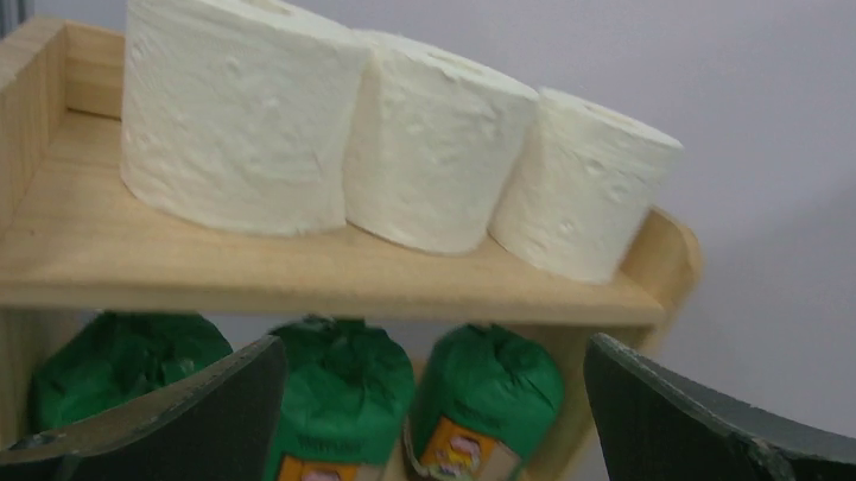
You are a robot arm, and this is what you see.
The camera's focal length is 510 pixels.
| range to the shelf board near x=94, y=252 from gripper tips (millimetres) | 155 |
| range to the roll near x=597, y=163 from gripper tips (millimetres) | 208 |
